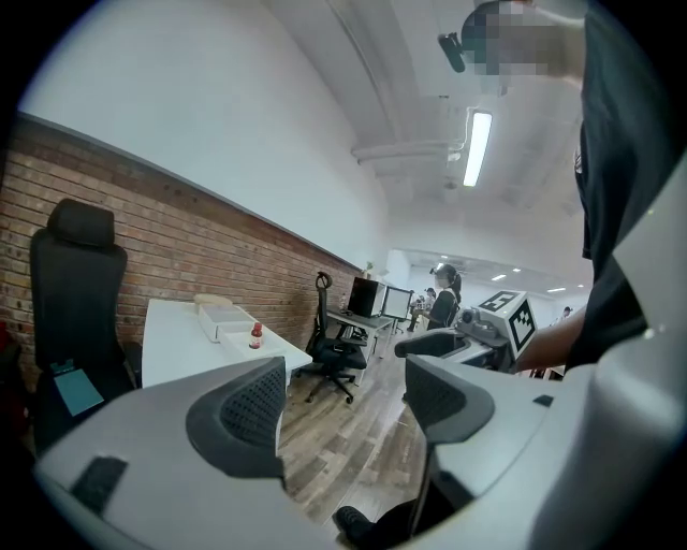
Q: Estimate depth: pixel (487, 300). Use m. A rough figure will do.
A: 0.2 m
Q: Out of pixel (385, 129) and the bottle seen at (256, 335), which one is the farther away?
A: pixel (385, 129)
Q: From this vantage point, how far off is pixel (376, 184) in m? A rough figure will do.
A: 2.7 m
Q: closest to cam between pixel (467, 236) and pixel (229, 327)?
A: pixel (229, 327)
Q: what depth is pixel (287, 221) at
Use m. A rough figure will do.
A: 1.3 m
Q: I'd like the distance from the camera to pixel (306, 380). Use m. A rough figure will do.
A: 1.5 m
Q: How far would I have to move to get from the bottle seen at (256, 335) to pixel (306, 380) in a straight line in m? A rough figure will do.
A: 1.3 m
